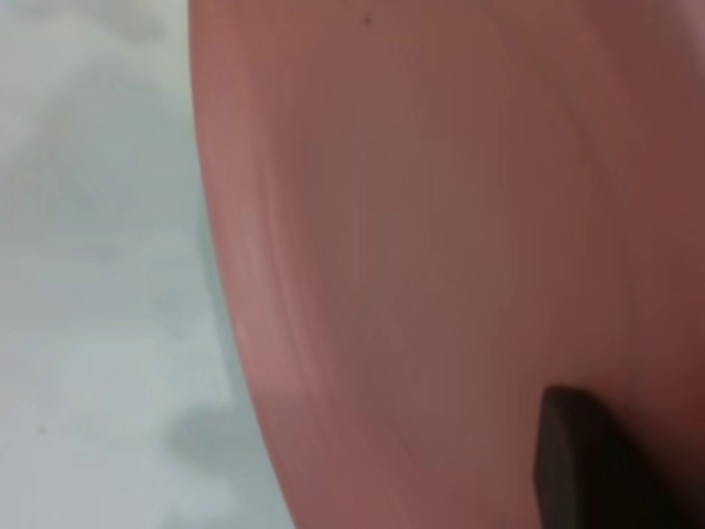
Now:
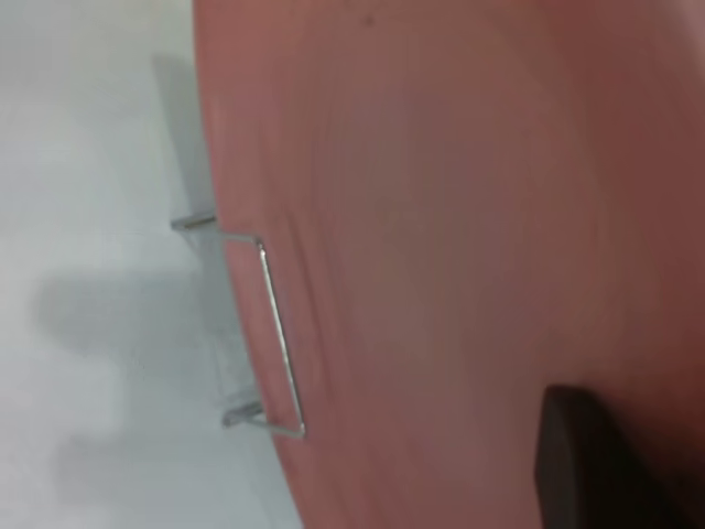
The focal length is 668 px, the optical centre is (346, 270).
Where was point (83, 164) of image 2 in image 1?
[177, 265]
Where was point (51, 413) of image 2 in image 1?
[201, 453]
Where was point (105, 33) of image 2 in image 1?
[167, 167]
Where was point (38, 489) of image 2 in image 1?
[207, 513]
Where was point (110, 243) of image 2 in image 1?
[210, 316]
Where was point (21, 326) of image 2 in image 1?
[164, 394]
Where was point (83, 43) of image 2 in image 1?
[154, 179]
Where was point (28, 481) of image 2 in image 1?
[198, 508]
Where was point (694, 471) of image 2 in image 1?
on the gripper
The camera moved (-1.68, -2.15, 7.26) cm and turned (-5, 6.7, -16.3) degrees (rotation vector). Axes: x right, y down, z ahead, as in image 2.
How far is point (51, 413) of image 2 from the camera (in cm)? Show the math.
Match in image 1: (201, 453)
Lens distortion: small
Without the rotation = (201, 453) rotated by (5, -6.7, 16.3) degrees = (82, 338)
Parallax in y = 338 - 413 = -75 px
Pixels from centre = 338 - 270 = 68 px
Depth = (focal length × move down - pixels from centre × move ahead) / parallax = (668 × (-2.15) - 68 × 7.26) / (-75) = (-1436.2 - 493.68) / (-75) = -1929.88 / (-75) = 25.7 cm
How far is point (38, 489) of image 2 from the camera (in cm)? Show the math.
Match in image 1: (207, 513)
Lens distortion: small
Without the rotation = (207, 513) rotated by (5, -6.7, 16.3) degrees = (73, 397)
Parallax in y = 397 - 489 = -92 px
Pixels from centre = 397 - 270 = 127 px
Depth = (focal length × move down - pixels from centre × move ahead) / parallax = (668 × (-2.15) - 127 × 7.26) / (-92) = (-1436.2 - 922.02) / (-92) = -2358.22 / (-92) = 25.6 cm
